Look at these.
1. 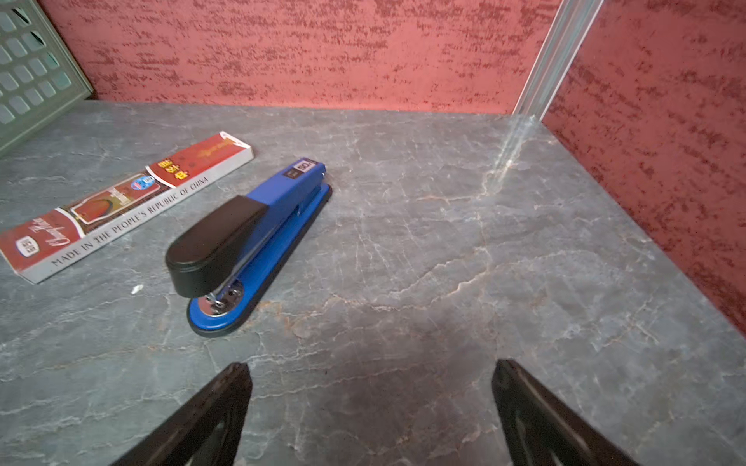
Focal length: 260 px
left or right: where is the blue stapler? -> left
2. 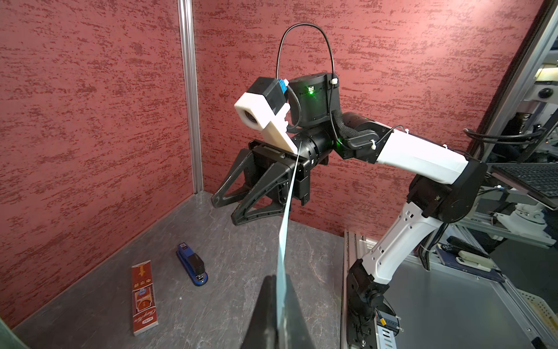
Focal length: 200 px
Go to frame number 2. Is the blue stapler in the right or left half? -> left
